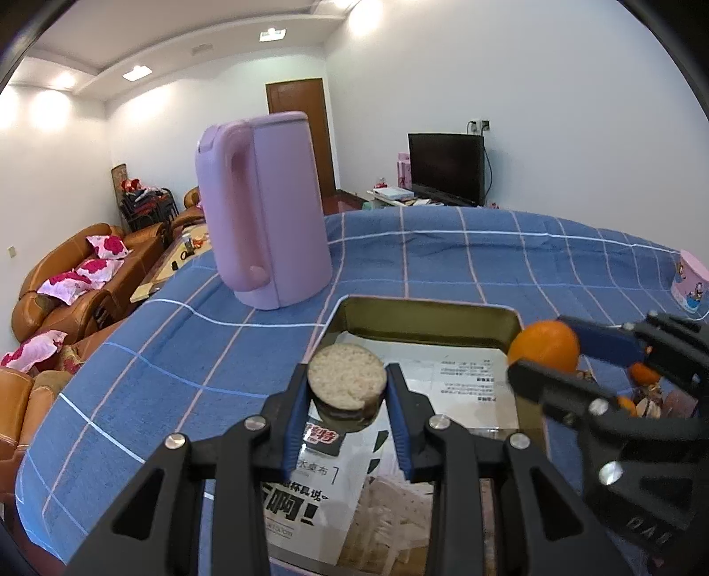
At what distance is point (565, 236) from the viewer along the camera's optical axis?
0.308 m

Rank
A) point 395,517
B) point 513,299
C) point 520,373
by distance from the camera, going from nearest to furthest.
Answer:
point 520,373 < point 395,517 < point 513,299

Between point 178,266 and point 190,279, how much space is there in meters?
1.288

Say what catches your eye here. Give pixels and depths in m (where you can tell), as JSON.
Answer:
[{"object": "bench", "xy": [488, 248], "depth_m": 0.333}, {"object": "orange", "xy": [544, 346], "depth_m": 0.093}, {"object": "pink kettle", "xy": [262, 213], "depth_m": 0.246}, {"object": "pink cup", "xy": [691, 284]}, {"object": "open tin", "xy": [426, 306], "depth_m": 0.212}]

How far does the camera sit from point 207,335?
10.43 inches

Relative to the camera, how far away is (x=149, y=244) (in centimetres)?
220.5

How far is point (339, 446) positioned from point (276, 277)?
0.628 ft

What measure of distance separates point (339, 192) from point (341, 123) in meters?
1.182

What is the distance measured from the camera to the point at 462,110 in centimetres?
134.9

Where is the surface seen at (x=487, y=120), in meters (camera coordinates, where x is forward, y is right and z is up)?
(1.201, 0.854, 1.107)

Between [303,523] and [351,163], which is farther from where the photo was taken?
[351,163]

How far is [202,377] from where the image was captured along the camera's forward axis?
0.218 metres

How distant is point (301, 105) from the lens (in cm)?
325.1

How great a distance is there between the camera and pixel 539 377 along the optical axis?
0.085 m

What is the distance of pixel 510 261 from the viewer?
31.9 cm

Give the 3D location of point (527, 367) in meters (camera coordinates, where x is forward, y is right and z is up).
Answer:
(0.090, 0.073, -0.026)

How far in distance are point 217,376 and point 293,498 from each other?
5.35 inches

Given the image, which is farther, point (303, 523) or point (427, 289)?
point (427, 289)
